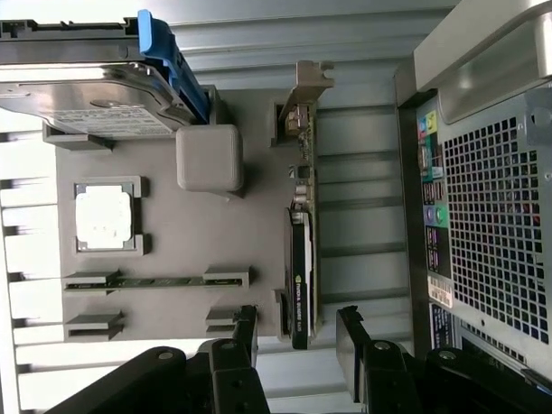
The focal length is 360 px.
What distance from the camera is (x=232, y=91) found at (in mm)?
299

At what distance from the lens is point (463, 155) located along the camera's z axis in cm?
22.3

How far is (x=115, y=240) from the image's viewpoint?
0.282 m

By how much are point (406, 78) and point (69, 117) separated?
232 millimetres

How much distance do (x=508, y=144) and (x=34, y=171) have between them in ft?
1.142

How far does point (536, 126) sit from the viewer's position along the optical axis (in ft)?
0.496

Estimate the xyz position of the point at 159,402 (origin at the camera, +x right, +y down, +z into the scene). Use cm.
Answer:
(-3.1, 5.2, 9.3)

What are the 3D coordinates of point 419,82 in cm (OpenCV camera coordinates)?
(10.0, -8.6, 24.6)

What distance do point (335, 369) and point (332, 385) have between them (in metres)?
0.015

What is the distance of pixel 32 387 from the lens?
0.305 meters

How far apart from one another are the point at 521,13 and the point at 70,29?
189mm

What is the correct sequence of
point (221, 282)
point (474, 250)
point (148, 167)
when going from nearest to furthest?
point (474, 250), point (221, 282), point (148, 167)

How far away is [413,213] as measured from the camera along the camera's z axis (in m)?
0.287

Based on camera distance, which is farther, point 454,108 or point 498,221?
point 454,108

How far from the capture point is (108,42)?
5.81 inches

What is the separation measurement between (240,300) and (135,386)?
0.218 m

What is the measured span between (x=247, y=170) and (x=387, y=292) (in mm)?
159

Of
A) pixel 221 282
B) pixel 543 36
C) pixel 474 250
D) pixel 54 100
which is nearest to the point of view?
pixel 543 36

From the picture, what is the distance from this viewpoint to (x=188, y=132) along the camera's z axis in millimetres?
158

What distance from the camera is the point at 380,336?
0.303 m

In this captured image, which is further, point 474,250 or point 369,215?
point 369,215

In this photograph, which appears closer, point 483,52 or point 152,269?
point 483,52

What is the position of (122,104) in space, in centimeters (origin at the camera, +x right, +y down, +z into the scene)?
(-8.3, -5.5, 19.1)
